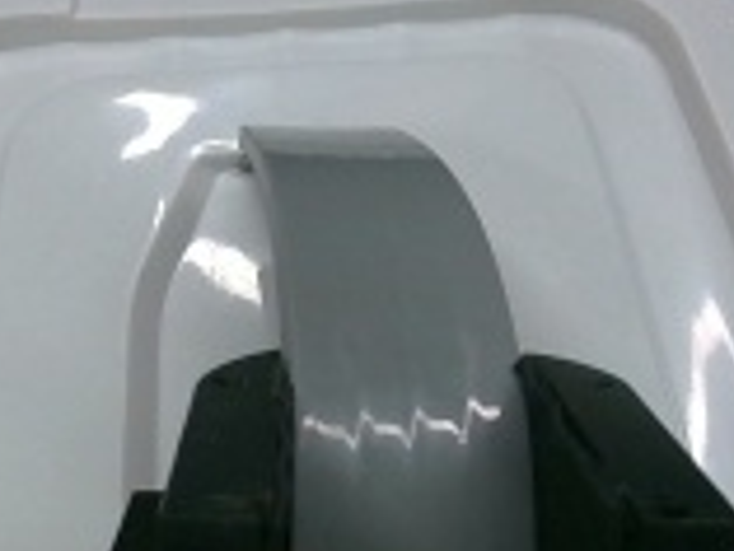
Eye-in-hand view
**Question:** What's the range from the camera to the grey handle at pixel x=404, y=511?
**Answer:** 90 mm.

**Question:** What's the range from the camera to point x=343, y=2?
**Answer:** 232 mm.

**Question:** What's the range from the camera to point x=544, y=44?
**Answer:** 234 mm.

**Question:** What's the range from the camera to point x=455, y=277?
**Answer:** 116 mm.

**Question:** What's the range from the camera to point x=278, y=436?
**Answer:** 87 mm.

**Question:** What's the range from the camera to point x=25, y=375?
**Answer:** 186 mm.

